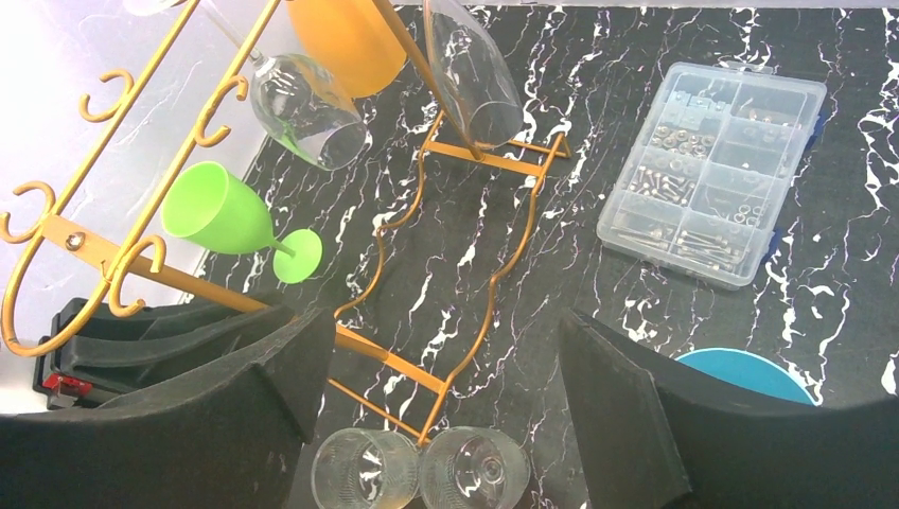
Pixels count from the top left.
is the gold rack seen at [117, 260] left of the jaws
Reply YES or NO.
YES
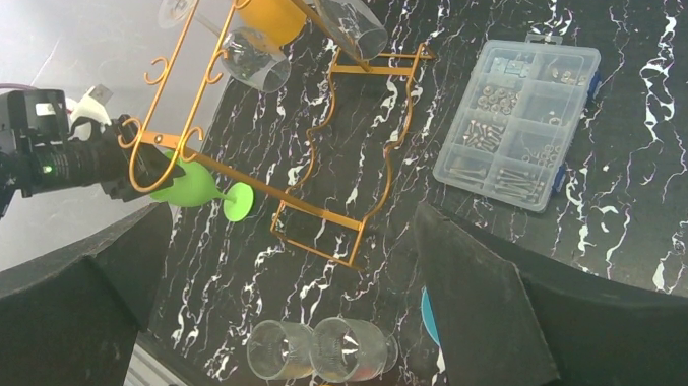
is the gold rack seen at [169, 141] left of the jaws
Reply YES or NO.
YES
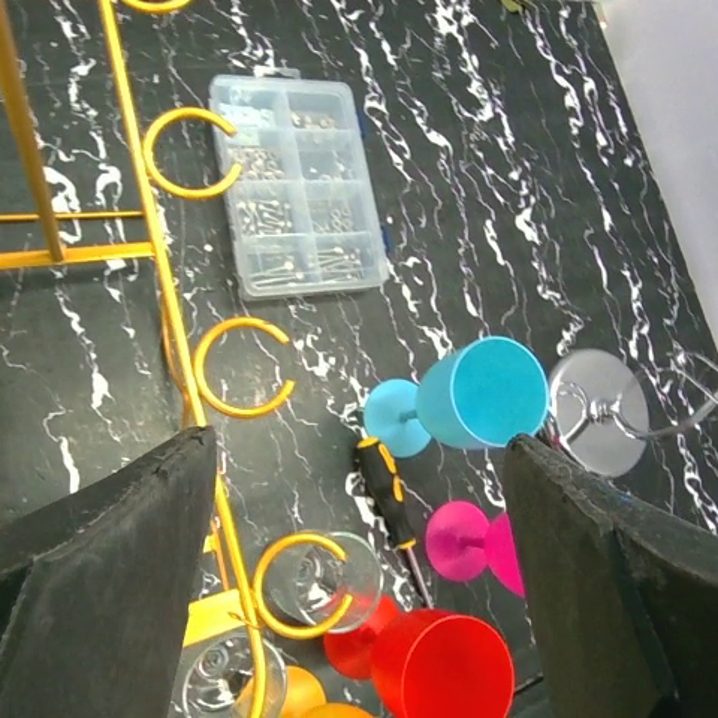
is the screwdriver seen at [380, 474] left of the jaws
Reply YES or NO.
NO
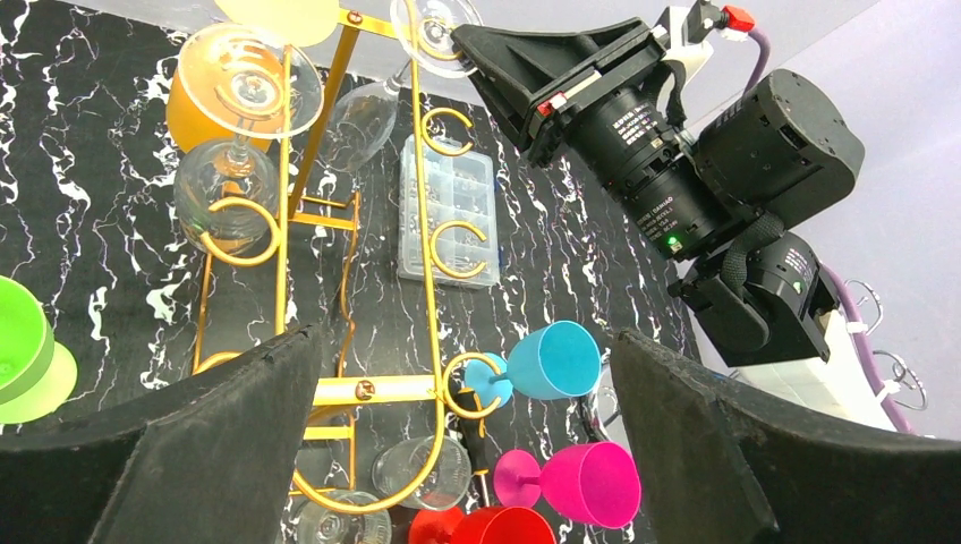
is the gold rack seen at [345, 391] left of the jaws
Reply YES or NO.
YES
